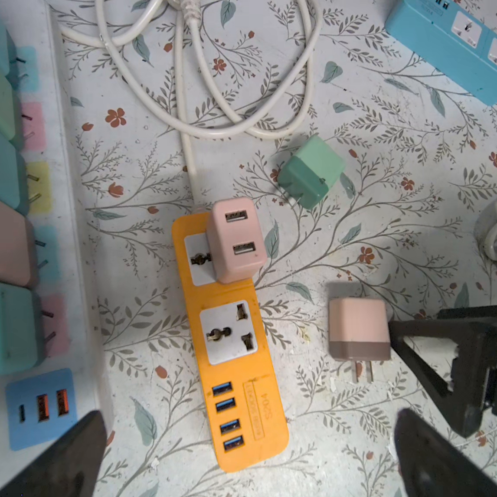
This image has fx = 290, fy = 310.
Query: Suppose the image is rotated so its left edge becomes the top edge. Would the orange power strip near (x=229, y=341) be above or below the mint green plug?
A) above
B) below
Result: A
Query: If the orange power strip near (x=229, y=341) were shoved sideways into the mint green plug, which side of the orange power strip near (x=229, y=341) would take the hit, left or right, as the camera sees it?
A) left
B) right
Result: B
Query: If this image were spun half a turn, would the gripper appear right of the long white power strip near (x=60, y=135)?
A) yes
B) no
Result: B
